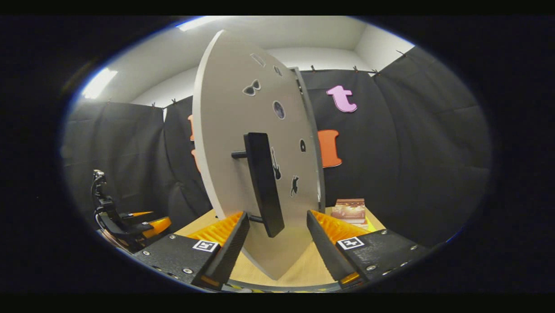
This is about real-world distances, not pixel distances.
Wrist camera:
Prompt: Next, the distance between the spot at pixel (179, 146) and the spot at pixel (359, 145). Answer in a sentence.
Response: Measured point to point, the spot at pixel (179, 146) and the spot at pixel (359, 145) are 1580 mm apart.

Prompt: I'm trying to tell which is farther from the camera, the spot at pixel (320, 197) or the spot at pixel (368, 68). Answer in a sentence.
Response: Of the spot at pixel (320, 197) and the spot at pixel (368, 68), the more distant from the viewpoint is the spot at pixel (368, 68).

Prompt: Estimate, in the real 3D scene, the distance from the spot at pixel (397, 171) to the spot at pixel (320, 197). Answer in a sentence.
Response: In the real scene, the spot at pixel (397, 171) and the spot at pixel (320, 197) are separated by 933 mm, point to point.

